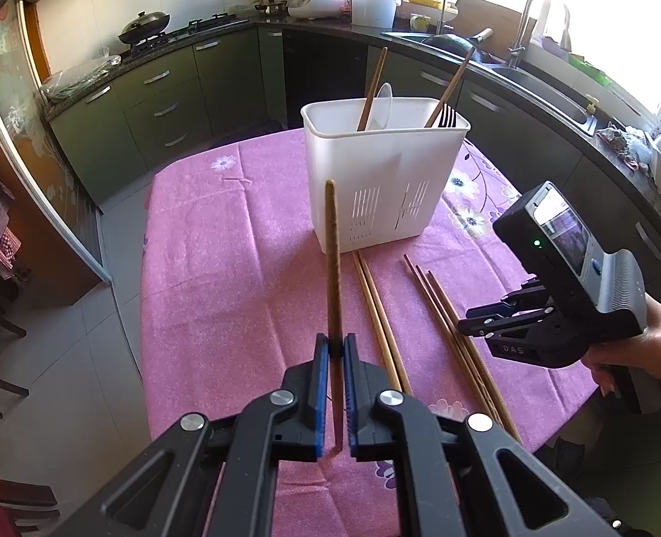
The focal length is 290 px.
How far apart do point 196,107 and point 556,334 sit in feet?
5.996

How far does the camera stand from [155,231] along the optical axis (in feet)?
1.121

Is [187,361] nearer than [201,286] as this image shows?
Yes

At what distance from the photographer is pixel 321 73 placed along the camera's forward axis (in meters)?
1.091

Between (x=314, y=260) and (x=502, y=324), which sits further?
(x=314, y=260)

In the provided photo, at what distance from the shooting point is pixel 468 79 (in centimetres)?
61.6

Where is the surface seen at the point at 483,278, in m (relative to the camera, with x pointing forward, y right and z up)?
(0.309, 0.185, -0.012)

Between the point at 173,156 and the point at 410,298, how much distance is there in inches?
69.55

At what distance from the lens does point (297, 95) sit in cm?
134.1

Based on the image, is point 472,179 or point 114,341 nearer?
point 472,179

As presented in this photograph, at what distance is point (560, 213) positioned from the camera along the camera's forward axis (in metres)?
0.141

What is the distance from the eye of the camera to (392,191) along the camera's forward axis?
255 mm

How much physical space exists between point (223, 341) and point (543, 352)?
10.83 inches

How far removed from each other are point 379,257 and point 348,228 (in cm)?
6.1

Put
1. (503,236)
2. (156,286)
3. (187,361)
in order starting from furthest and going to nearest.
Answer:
(156,286)
(187,361)
(503,236)

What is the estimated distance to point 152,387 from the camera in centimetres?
23.1

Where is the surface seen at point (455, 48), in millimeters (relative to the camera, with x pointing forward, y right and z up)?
(716, 442, 791)

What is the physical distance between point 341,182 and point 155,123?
1.616 metres

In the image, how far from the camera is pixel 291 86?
4.348 feet

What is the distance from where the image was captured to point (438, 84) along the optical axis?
711 millimetres

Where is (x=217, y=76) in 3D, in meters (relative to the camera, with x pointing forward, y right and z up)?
(1.280, -0.657, 1.118)

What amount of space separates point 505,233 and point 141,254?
1.487 meters

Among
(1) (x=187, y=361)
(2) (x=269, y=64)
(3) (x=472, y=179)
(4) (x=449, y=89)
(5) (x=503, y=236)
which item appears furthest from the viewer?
(2) (x=269, y=64)
